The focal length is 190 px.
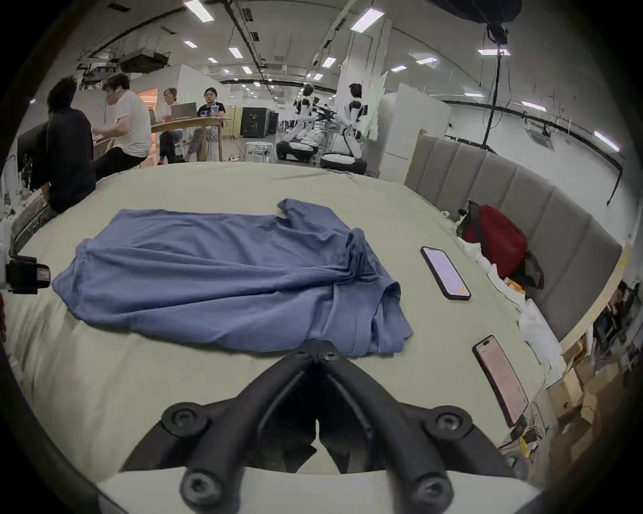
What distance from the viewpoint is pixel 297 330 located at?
0.194 metres

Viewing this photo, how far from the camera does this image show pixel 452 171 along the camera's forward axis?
2.172 feet

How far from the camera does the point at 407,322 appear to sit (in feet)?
0.782

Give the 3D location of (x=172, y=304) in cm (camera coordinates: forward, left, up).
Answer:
(18.3, 18.3, -5.8)

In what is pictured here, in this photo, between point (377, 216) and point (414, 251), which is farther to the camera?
point (377, 216)

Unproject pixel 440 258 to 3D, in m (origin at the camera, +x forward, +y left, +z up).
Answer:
(0.400, -0.286, -0.002)

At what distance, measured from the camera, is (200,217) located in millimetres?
350

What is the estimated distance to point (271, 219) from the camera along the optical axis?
366 millimetres

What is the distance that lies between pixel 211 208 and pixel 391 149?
9.723ft

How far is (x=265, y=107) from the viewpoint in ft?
17.950

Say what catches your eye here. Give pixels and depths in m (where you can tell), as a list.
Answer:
- shirt [209, 279]: 0.226 m
- red bag [497, 240]

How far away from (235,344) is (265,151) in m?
4.198

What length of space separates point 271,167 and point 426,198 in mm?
772

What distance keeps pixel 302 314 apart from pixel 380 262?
7.74 inches

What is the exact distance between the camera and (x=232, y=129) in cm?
557.3

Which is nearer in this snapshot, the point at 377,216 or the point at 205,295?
the point at 205,295

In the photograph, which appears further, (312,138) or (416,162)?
(312,138)

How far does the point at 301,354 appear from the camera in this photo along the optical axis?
0.088 m
